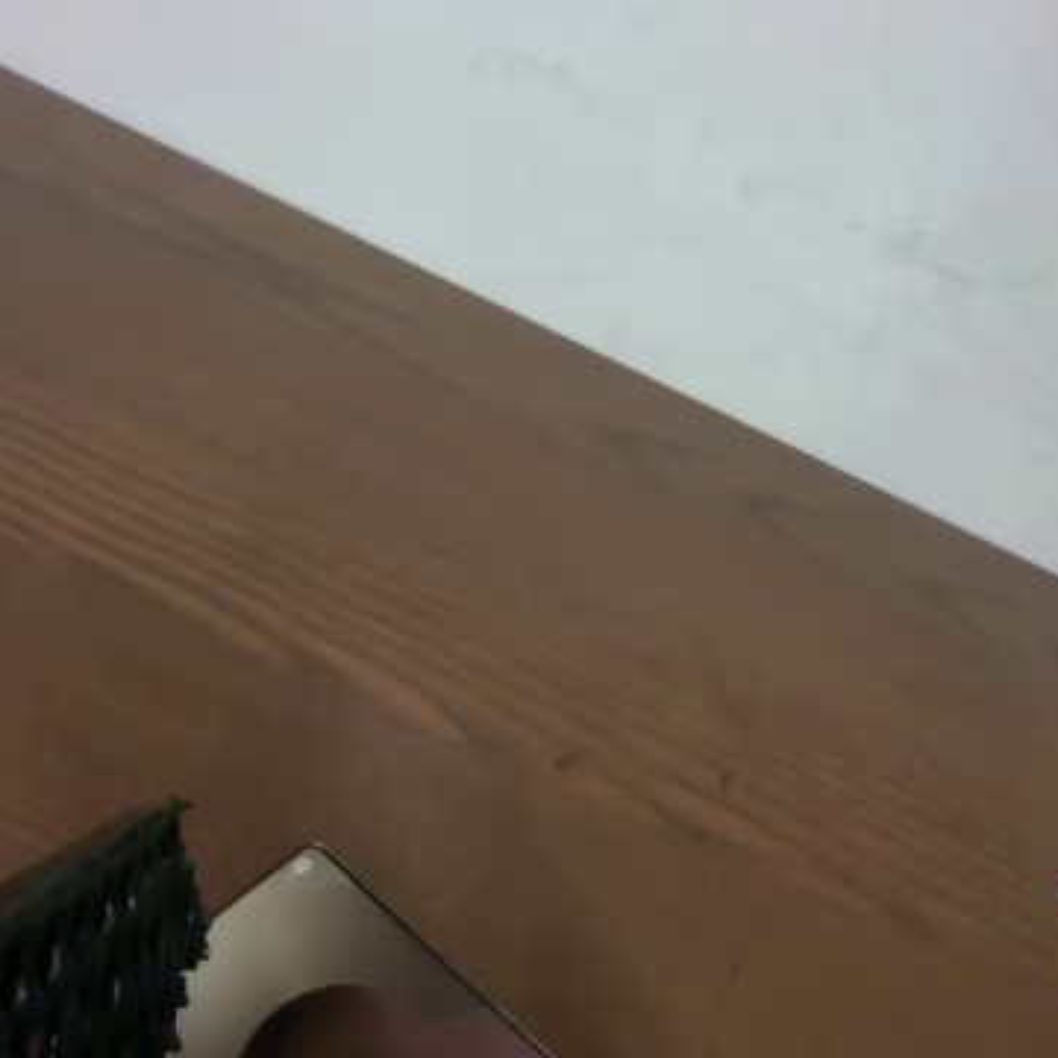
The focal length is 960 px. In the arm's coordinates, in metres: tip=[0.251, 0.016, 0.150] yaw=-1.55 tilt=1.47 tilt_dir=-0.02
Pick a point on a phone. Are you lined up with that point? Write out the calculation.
Phone: at (312, 944)
Where the gripper would land if lowered straight down: below the picture
Offset right in the picture ≈ -0.022 m
Offset up in the picture ≈ 0.079 m
Picture right, in the arm's axes = (cos(yaw), sin(yaw)) = (cos(-1.55), sin(-1.55)) = (0.021, -1.000)
Picture up, in the arm's axes = (-sin(yaw), cos(yaw)) = (1.000, 0.021)
Move = offset right · picture right + offset up · picture up = -0.022 · (0.021, -1.000) + 0.079 · (1.000, 0.021) = (0.079, 0.024) m
Target = tip + move = (0.251, 0.016) + (0.079, 0.024) = (0.330, 0.040) m
Length of the move = √(0.079² + 0.024²) = 0.083 m
Lined up (within 0.02 m)? 0.083 ≥ 0.02, so no
